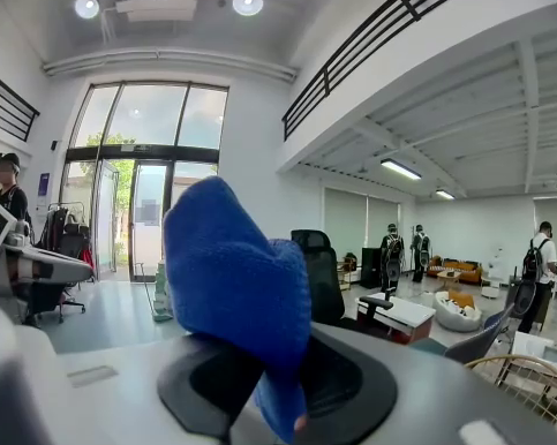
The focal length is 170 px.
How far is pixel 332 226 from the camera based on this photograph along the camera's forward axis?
3882mm

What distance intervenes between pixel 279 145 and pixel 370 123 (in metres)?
1.83

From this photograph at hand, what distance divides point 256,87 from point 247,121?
33.70 inches

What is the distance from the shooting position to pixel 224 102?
3.15 m

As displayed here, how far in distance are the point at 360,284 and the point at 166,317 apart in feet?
13.40

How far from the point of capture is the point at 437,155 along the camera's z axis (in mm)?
1832

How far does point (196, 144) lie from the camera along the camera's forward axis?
310.4 centimetres

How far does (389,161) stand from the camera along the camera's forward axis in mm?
2519

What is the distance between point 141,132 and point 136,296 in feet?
10.15

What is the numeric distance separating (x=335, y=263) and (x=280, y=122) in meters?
3.18

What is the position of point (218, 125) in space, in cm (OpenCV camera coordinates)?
(-117.9, -193.7, 317.9)

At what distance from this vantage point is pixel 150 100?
272.3cm

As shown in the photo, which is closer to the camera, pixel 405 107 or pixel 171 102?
pixel 405 107

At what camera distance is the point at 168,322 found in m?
1.77

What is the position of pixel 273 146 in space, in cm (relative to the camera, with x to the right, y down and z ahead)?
(-9.4, -149.1, 334.0)

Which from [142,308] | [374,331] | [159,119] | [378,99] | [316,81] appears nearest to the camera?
[374,331]

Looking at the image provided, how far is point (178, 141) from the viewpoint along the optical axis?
9.811ft

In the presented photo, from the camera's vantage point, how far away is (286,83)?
10.897ft

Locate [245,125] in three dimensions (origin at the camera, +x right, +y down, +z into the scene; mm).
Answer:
(-643, -1881, 3155)

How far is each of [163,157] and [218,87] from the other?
1.81 m

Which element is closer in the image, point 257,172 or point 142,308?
point 142,308

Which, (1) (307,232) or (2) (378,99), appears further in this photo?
(2) (378,99)

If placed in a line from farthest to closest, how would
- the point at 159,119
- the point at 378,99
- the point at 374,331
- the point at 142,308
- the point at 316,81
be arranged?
the point at 159,119, the point at 316,81, the point at 142,308, the point at 378,99, the point at 374,331
